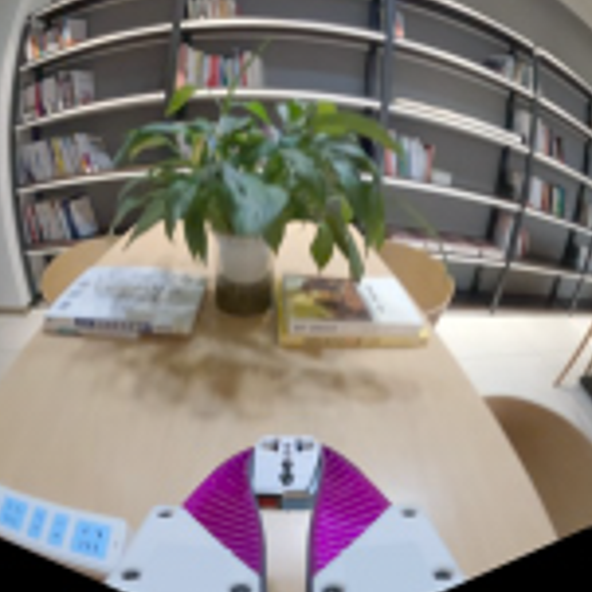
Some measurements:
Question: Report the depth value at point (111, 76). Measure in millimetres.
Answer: Around 1499 millimetres.

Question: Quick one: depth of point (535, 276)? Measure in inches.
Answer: Around 96.5 inches.

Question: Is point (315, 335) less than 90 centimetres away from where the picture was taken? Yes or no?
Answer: Yes.

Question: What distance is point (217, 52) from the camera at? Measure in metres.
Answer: Around 1.538 metres.

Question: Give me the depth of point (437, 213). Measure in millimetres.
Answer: Around 2162 millimetres.

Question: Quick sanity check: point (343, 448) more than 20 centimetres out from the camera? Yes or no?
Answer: Yes.

